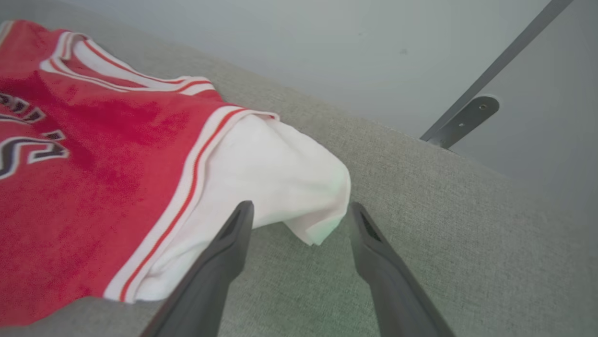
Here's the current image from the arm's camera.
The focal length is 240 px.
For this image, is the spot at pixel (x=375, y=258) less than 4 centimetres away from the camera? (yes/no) no
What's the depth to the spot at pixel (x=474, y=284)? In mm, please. Somewhere near 180 millimetres.
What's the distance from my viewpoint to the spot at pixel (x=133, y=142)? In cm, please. Approximately 16.9 centimetres.
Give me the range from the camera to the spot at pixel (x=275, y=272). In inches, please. The spot at pixel (x=275, y=272) sits about 6.3 inches away.
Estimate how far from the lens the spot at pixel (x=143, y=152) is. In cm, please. 16.7 centimetres or so.
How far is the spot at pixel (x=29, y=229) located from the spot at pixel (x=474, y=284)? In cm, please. Around 29.9 centimetres, point to point.
